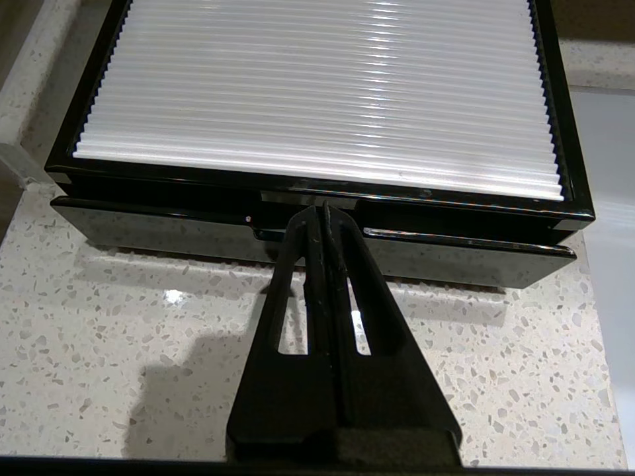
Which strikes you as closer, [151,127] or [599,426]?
[151,127]

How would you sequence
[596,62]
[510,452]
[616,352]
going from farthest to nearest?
[616,352], [596,62], [510,452]

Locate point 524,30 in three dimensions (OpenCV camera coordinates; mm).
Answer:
(98, -99, 213)

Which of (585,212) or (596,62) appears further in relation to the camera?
(596,62)

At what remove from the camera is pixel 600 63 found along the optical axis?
0.305m

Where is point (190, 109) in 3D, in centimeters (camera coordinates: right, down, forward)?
(-5.4, -5.5, 18.0)

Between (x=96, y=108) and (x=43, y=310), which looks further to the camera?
(x=43, y=310)

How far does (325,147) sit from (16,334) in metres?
0.174

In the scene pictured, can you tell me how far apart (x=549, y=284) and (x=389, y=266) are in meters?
0.093

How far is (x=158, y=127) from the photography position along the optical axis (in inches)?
6.93

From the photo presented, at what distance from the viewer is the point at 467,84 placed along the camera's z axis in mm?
194

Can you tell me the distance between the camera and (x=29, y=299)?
207 mm

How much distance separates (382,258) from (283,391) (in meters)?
0.124

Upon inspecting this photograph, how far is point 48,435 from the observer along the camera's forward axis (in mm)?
182

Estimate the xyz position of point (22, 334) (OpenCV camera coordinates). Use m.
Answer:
(-0.145, 0.048, 0.200)

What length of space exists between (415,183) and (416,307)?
0.074 meters

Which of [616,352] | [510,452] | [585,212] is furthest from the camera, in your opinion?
[616,352]

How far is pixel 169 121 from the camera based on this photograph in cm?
17.7

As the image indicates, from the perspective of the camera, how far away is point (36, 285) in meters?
0.210

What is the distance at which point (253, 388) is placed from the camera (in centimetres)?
7.3

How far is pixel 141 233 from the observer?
0.190 metres

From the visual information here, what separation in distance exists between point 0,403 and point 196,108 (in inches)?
6.39

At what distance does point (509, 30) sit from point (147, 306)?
0.723ft
